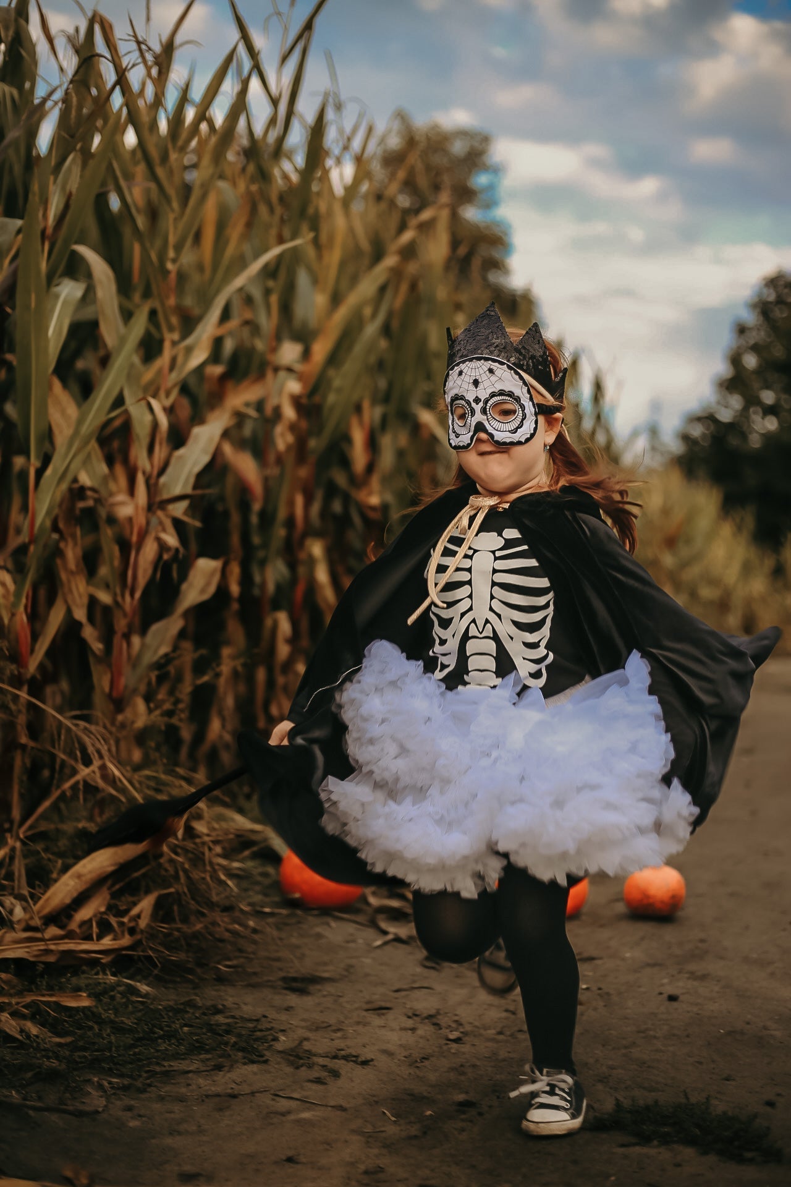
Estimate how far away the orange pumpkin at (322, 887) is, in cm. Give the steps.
Edge pixels: (280, 864), (354, 901)
True span ~ 25.1 cm
Span in the image = sqrt((354 - 280)**2 + (901 - 864)**2) = 83 px
Focal length ~ 1150 px
Depth = focal length * true span / span in the image = 1150 * 25.1 / 83 = 347.8 cm
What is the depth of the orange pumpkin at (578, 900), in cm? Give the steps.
Edge pixels: (581, 879), (573, 917)
True span ~ 11.8 cm
Span in the image = sqrt((581 - 573)**2 + (917 - 879)**2) = 39 px
Depth = focal length * true span / span in the image = 1150 * 11.8 / 39 = 347.9 cm
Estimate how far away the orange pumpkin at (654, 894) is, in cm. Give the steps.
Edge pixels: (623, 891), (685, 891)
True span ~ 19.1 cm
Span in the image = 685 - 623 = 62 px
Depth = focal length * true span / span in the image = 1150 * 19.1 / 62 = 354.3 cm
